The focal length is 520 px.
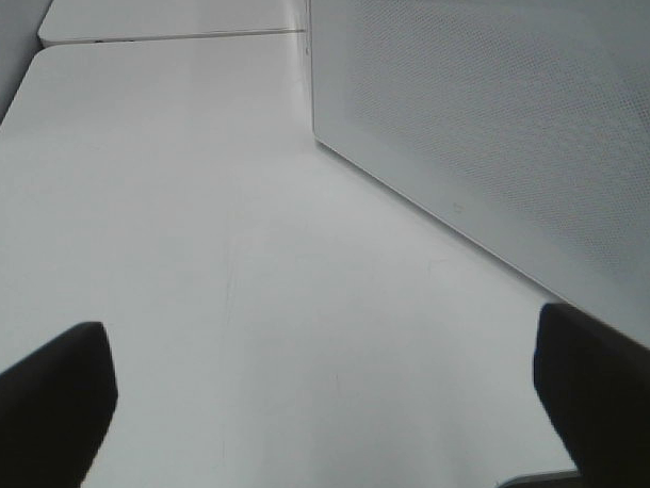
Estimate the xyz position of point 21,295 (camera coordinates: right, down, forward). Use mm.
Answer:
(-248, 42, 438)

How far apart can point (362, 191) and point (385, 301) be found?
12.3 centimetres

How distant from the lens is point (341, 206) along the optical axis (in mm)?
485

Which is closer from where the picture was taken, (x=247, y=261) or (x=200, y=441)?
(x=200, y=441)

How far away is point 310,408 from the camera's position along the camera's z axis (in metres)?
0.37

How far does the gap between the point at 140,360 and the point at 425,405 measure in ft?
0.69

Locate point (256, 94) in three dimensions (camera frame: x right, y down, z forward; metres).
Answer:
(-0.079, -0.173, 0.601)

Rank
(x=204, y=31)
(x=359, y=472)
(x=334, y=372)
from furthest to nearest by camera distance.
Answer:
(x=204, y=31), (x=334, y=372), (x=359, y=472)

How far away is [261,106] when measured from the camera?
586mm

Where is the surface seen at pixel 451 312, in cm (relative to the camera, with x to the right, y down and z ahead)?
(9.8, 5.3, 41.1)

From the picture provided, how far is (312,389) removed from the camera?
376mm

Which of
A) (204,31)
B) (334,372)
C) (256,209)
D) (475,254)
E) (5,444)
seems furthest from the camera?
(204,31)

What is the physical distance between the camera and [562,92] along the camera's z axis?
307 millimetres

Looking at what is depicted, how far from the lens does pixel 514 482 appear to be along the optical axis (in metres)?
0.33

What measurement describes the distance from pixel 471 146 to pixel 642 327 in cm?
16.9

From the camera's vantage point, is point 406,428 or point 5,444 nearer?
point 5,444

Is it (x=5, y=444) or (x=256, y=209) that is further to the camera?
(x=256, y=209)

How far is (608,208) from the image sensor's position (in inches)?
12.88

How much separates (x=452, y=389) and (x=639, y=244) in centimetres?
15.3

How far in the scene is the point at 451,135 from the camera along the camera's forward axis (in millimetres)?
395

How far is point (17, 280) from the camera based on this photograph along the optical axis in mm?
448

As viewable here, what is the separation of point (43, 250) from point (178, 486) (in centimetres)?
24.9

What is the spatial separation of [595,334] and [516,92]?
26.5cm
